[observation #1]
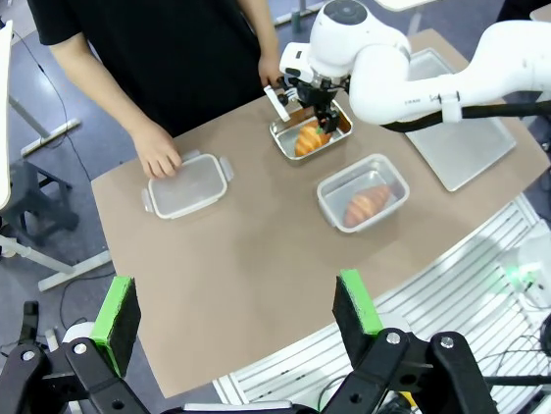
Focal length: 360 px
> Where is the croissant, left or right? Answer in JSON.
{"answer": "right"}
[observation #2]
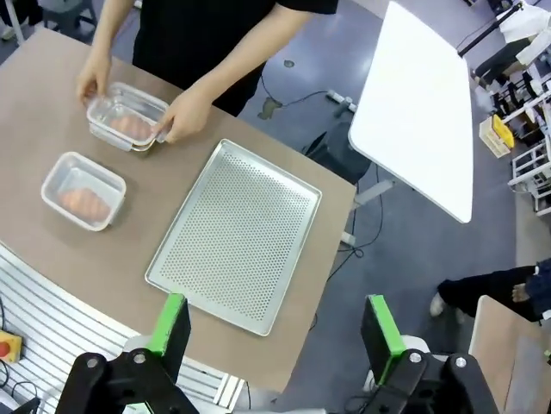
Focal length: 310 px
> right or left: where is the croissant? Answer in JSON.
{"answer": "left"}
